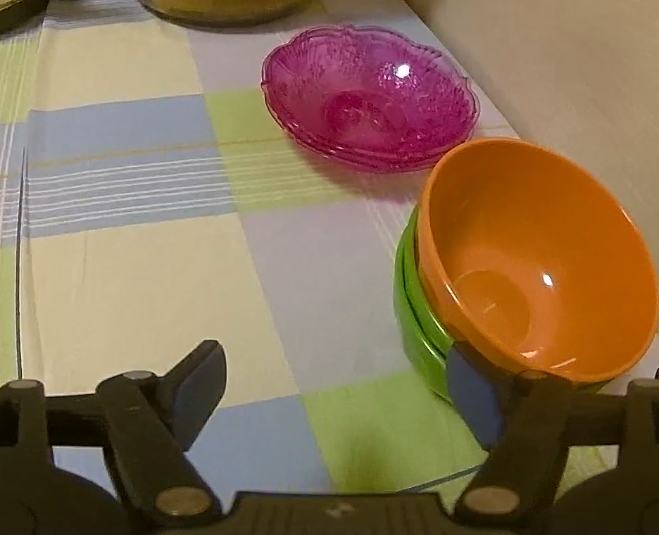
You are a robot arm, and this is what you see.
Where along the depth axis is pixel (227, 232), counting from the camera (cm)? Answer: 38.5 centimeters, roughly.
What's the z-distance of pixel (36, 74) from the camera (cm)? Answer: Around 45.1 centimeters.
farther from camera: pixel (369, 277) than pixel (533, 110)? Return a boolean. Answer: false
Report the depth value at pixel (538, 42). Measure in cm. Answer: Approximately 46.1 centimeters.
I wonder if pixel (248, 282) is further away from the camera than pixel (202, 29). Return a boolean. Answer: false
